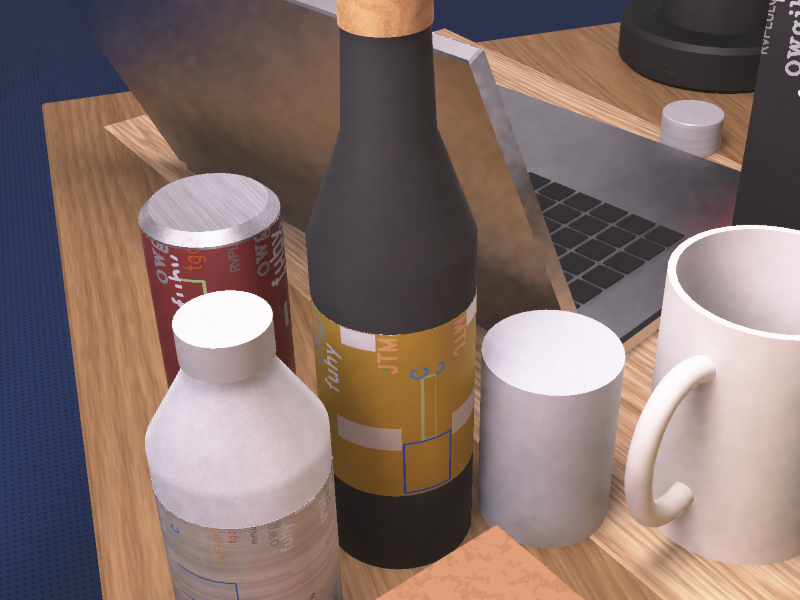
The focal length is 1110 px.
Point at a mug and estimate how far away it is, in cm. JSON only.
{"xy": [730, 404], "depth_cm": 39.7}
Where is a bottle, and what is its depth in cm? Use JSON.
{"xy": [394, 298], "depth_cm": 36.6}
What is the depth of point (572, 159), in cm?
69.9
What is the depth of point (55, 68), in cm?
245.6
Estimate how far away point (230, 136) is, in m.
0.61
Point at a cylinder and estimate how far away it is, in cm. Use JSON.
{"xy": [692, 127], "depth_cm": 71.0}
